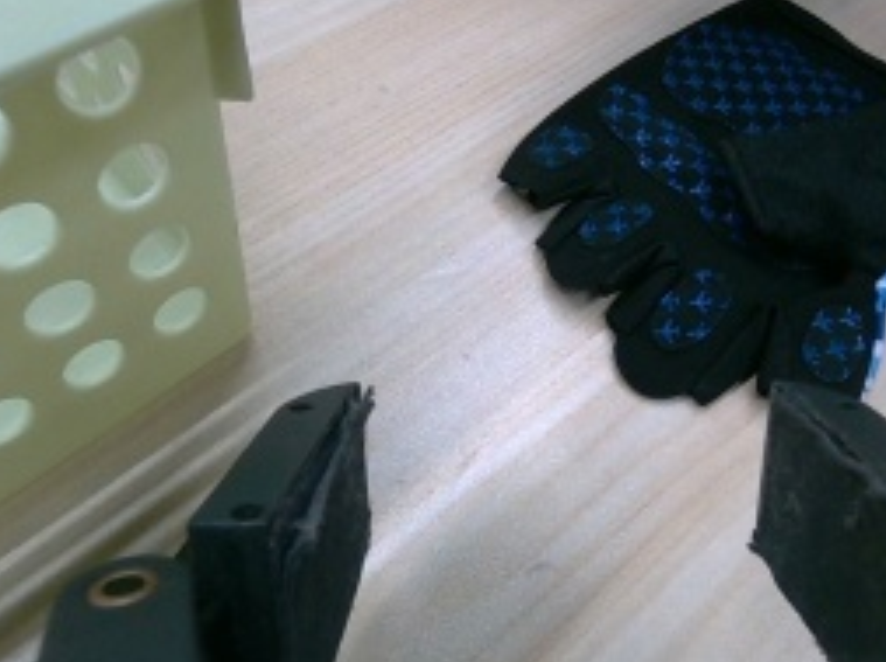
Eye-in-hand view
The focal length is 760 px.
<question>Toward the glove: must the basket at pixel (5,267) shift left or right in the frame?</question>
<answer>Right</answer>
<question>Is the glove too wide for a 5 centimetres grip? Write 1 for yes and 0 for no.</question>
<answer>1</answer>
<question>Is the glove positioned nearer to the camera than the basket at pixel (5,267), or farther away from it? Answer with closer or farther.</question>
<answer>Farther</answer>
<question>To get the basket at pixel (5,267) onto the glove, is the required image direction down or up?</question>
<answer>Up</answer>
